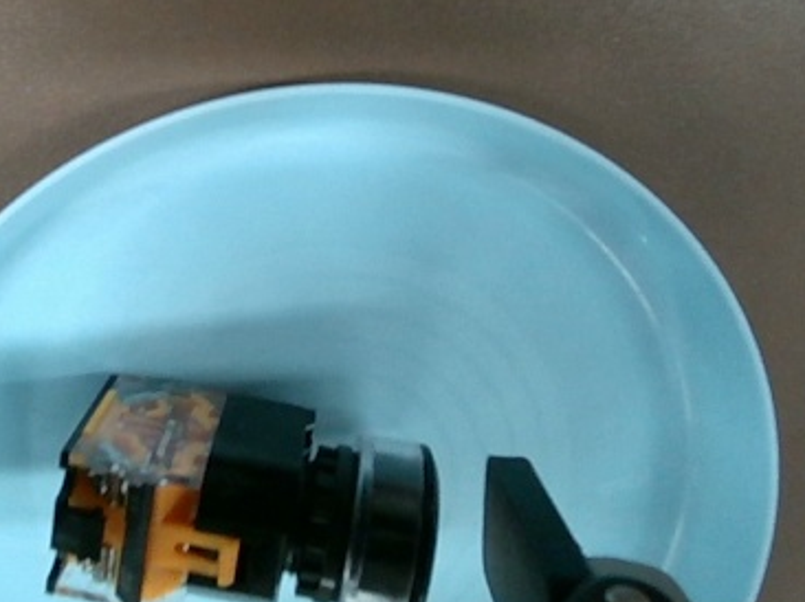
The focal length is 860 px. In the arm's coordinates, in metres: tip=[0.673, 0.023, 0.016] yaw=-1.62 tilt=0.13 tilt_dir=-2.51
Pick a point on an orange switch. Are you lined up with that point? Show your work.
Orange switch: pixel (238, 504)
Where the gripper would land: (232, 502)
Offset right in the image ≈ 0.002 m
Offset up in the image ≈ 0.009 m
Image right, in the arm's axes = (cos(yaw), sin(yaw)) = (cos(-1.62), sin(-1.62)) = (-0.049, -0.999)
Image up, in the arm's axes = (-sin(yaw), cos(yaw)) = (0.999, -0.049)
Move = offset right × image right + offset up × image up = 0.002 × (-0.049, -0.999) + 0.009 × (0.999, -0.049) = (0.009, -0.002) m
New position = tip + move = (0.673, 0.023) + (0.009, -0.002) = (0.682, 0.021) m
Distance to move = √(0.009² + (-0.002)²) = 0.009 m
Lined up (within 0.02 m)? 0.009 < 0.02, so yes
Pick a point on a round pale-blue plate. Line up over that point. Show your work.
Round pale-blue plate: pixel (610, 282)
Where the gripper would land: (232, 502)
Offset right in the image ≈ 0.078 m
Offset up in the image ≈ 0.039 m
Image right, in the arm's axes = (cos(yaw), sin(yaw)) = (cos(-1.62), sin(-1.62)) = (-0.049, -0.999)
Image up, in the arm's axes = (-sin(yaw), cos(yaw)) = (0.999, -0.049)
Move = offset right × image right + offset up × image up = 0.078 × (-0.049, -0.999) + 0.039 × (0.999, -0.049) = (0.035, -0.080) m
New position = tip + move = (0.673, 0.023) + (0.035, -0.080) = (0.708, -0.057) m
Distance to move = √(0.035² + (-0.080)²) = 0.087 m
Lined up already (within 0.02 m)? 0.087 ≥ 0.02, so no
